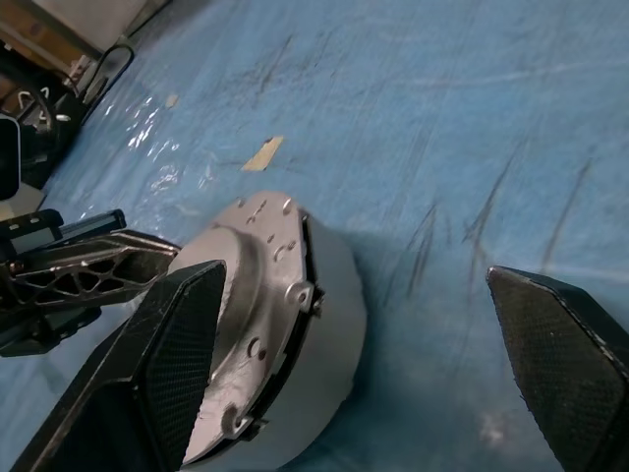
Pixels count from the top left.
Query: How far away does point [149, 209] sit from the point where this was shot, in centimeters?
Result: 31.7cm
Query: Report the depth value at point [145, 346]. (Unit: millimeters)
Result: 63mm
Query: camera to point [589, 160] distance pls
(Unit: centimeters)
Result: 11.3cm
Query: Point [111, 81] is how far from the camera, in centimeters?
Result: 75.6cm
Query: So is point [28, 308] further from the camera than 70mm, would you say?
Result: yep
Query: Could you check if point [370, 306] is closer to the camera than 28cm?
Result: yep
